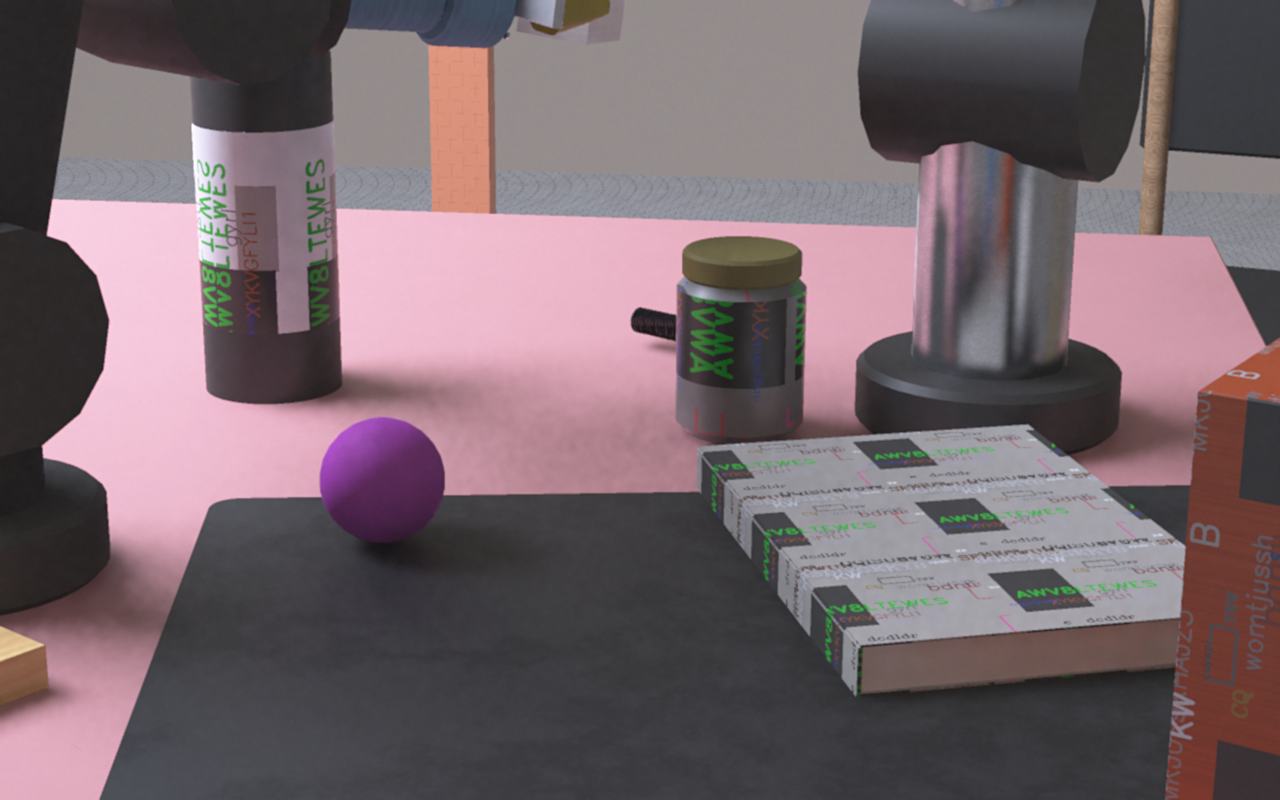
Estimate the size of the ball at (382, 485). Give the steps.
Physical size: about 5.6 cm
Edges: (382, 417), (382, 542)
Apparent size = 542 - 417 = 125 px
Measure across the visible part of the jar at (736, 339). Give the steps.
Physical size: about 6.6 cm
Edges: (676, 339), (804, 341)
Apparent size = sqrt((804 - 676)^2 + (341 - 339)^2) = 128 px
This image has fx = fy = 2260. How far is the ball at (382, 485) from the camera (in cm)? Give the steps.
Depth = focal length * physical size / apparent size = 2260 * 5.6 / 125 = 101.2 cm
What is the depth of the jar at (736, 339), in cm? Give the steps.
Depth = focal length * physical size / apparent size = 2260 * 6.6 / 128 = 116.5 cm
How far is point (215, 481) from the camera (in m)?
1.115
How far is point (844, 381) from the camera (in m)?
1.287
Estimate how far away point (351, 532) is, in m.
1.014
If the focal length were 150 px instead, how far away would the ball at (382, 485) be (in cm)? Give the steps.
Depth = focal length * physical size / apparent size = 150 * 5.6 / 125 = 6.7 cm
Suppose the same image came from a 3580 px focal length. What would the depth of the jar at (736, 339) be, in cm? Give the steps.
Depth = focal length * physical size / apparent size = 3580 * 6.6 / 128 = 184.6 cm
